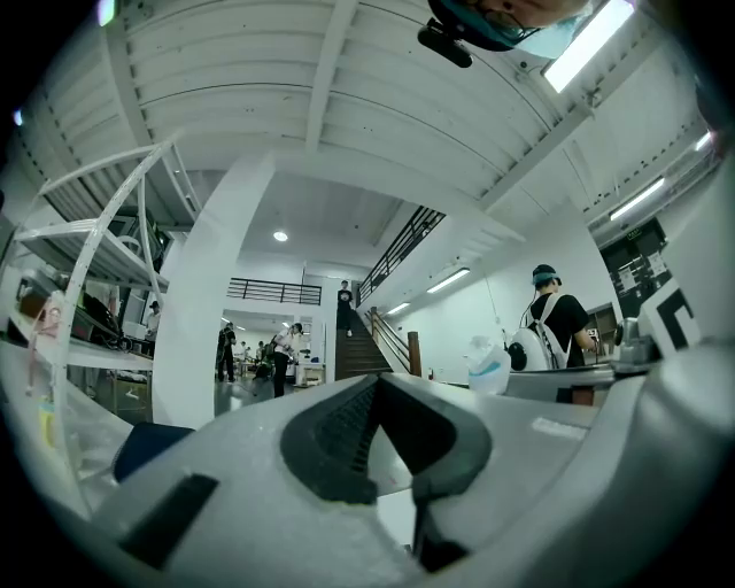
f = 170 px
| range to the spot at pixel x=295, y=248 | 6.97 meters |
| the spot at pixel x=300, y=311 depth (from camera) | 6.24 meters |
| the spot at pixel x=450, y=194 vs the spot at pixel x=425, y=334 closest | The spot at pixel x=450, y=194 |
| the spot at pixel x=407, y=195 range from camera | 1.65 meters |
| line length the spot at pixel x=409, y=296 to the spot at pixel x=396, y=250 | 1.43 meters |
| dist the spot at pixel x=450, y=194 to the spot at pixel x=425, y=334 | 3.72 meters |
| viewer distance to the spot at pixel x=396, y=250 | 4.62 meters |
